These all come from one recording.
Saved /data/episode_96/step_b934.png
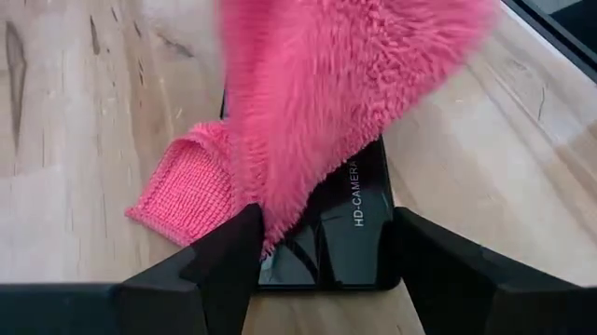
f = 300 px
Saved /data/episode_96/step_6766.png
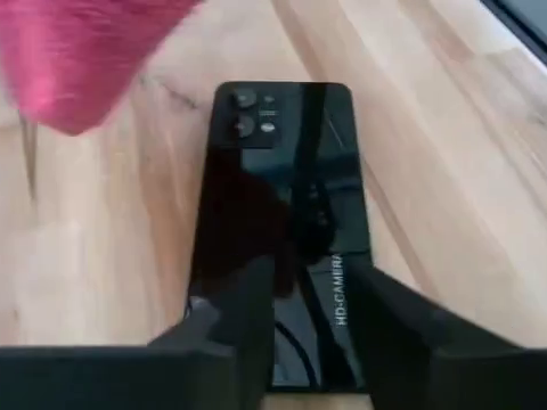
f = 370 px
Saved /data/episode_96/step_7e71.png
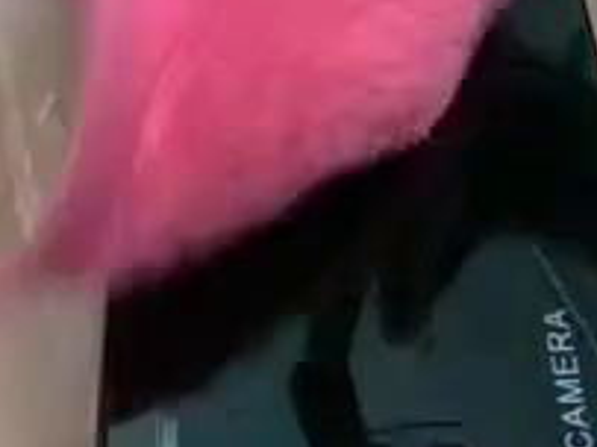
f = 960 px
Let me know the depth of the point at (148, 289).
The point at (148, 289) sits about 11.8 centimeters away.
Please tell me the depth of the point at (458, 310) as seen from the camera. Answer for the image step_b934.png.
Maybe 6.9 centimeters.
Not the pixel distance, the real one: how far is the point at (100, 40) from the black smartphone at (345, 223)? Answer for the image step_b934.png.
Roughly 15.1 centimeters.
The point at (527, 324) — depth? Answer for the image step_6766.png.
14.7 centimeters, roughly.
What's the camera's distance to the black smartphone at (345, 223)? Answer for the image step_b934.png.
Estimated at 10.8 centimeters.
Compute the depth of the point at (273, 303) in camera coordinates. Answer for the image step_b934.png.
10.0 centimeters from the camera.
